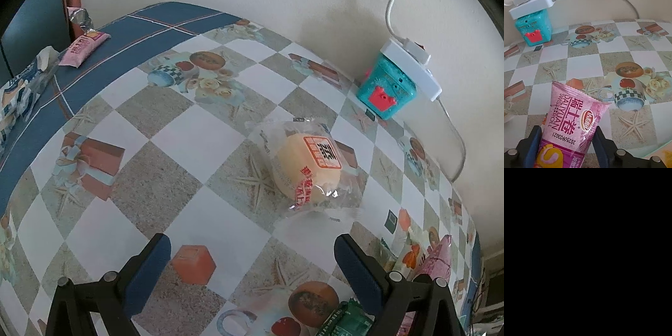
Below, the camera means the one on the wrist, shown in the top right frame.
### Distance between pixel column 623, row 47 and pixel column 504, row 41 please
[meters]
Approximately 0.379 m.

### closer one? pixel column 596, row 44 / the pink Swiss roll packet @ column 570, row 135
The pink Swiss roll packet @ column 570, row 135 is nearer.

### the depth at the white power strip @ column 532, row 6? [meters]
The camera is 0.229 m from the white power strip @ column 532, row 6.

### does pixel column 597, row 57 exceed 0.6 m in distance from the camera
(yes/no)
no

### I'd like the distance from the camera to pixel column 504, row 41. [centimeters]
The depth is 34.7 cm.

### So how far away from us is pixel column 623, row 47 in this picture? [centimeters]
It's 25.7 cm away.

